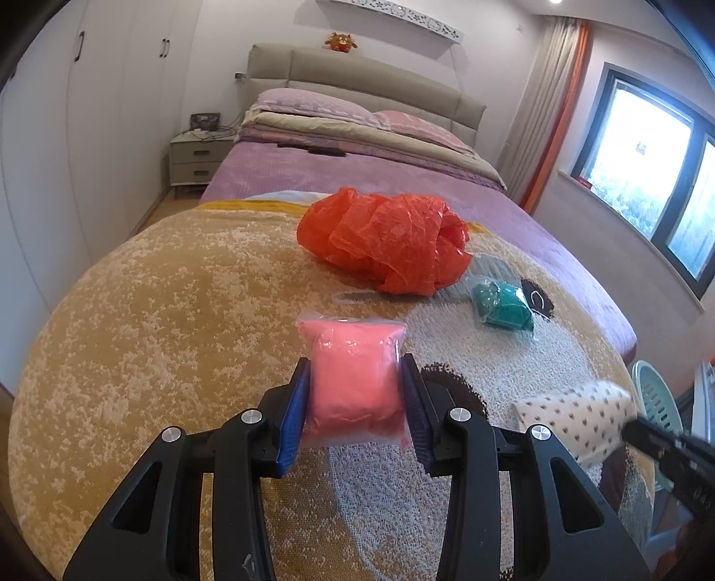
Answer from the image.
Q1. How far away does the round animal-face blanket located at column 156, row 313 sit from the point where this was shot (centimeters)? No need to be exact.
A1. 13

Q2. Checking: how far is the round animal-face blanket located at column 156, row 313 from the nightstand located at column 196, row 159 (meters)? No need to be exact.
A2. 1.84

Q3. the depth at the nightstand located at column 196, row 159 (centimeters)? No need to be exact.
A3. 142

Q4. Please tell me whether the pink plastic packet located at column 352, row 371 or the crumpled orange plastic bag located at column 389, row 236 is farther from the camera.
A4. crumpled orange plastic bag

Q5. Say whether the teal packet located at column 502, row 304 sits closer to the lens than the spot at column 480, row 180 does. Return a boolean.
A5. true

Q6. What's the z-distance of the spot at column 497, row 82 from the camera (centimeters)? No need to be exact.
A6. 170

